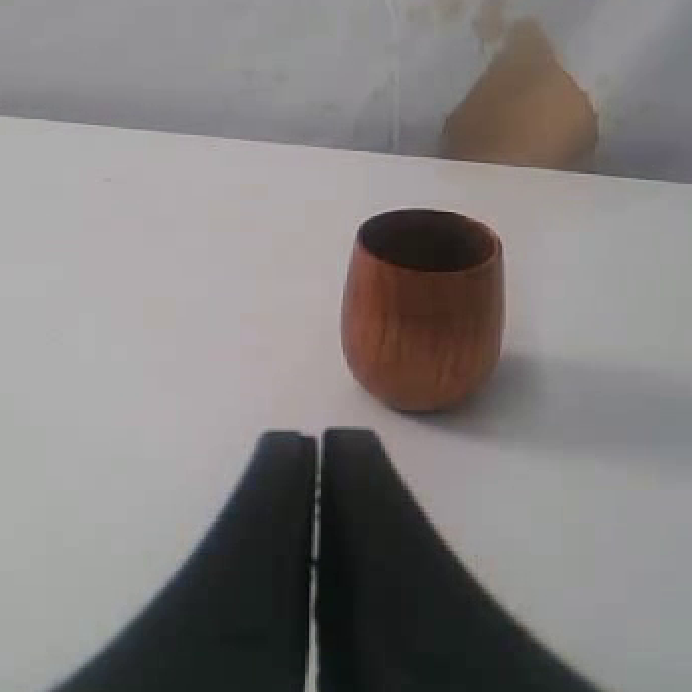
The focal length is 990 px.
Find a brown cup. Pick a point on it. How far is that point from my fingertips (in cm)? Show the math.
Where the fingertips would meet: at (315, 484), depth ~ 12.0 cm
Brown cup: at (422, 307), depth ~ 42.3 cm
Ahead = object depth - fingertip depth = 42.3 - 12.0 = 30.3 cm
Right of the fingertips ~ 5.0 cm
Down from the fingertips ~ 0.6 cm
Distance = sqrt(ahead**2 + right**2 + down**2) = sqrt(30.3**2 + 5.0**2 + 0.6**2) = 30.7 cm
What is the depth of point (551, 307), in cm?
55.6
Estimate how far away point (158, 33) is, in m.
0.767
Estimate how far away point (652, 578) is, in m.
0.377
